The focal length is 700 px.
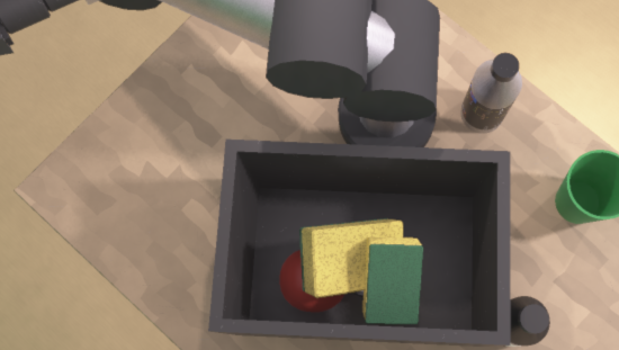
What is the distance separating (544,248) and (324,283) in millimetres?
309

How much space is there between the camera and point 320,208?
2.921ft

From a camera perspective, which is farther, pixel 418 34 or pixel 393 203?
pixel 393 203

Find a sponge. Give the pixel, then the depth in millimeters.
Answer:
(339, 254), 736 millimeters

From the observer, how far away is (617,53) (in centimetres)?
161.4

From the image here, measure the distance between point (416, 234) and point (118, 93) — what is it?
0.44 m

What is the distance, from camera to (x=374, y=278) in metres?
0.72

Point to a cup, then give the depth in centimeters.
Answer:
(597, 188), 86.1 centimeters

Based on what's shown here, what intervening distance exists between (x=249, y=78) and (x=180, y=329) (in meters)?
0.34

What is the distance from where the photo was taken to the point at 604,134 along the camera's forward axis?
1.57m

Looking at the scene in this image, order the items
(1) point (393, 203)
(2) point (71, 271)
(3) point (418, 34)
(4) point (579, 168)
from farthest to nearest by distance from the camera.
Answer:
1. (2) point (71, 271)
2. (1) point (393, 203)
3. (4) point (579, 168)
4. (3) point (418, 34)

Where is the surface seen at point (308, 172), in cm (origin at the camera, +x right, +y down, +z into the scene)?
(-0.1, -0.3, 81.0)

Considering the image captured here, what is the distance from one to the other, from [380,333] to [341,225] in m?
0.13

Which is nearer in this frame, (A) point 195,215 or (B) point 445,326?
(B) point 445,326

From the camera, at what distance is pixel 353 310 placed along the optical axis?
0.85 metres

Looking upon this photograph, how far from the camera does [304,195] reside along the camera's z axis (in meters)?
0.90

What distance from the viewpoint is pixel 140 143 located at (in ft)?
3.06

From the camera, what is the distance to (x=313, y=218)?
88.8cm

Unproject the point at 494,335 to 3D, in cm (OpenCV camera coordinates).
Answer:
(18.3, 15.9, 67.5)

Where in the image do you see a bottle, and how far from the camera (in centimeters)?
[492, 93], 78.8 centimeters
